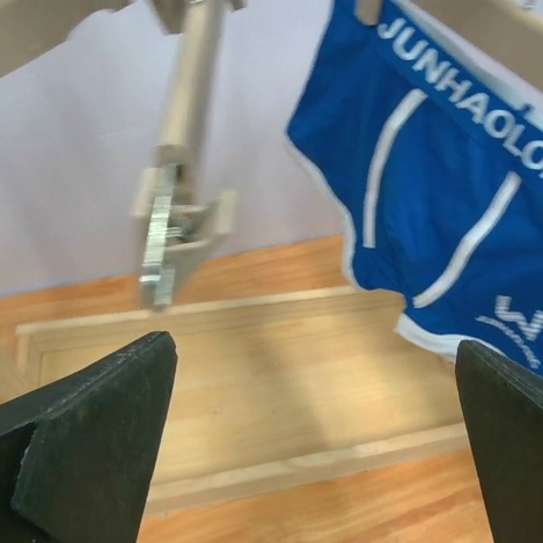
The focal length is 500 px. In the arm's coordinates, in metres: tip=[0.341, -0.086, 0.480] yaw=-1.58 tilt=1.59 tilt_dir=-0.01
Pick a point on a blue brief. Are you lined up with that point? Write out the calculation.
Blue brief: at (493, 214)
Going straight down, the gripper lands: below the picture
Gap right in the picture ≈ 0.124 m
Gap up in the picture ≈ 0.166 m
Picture right, in the arm's axes = (cos(yaw), sin(yaw)) = (cos(-1.58), sin(-1.58)) = (-0.009, -1.000)
Picture up, in the arm's axes = (-sin(yaw), cos(yaw)) = (1.000, -0.009)
Move = gap right · picture right + gap up · picture up = 0.124 · (-0.009, -1.000) + 0.166 · (1.000, -0.009) = (0.165, -0.125) m
New position = tip + move = (0.341, -0.086) + (0.165, -0.125) = (0.506, -0.211) m
Length of the move = √(0.165² + (-0.125)²) = 0.207 m
Lined up (within 0.02 m)? 0.207 ≥ 0.02, so no
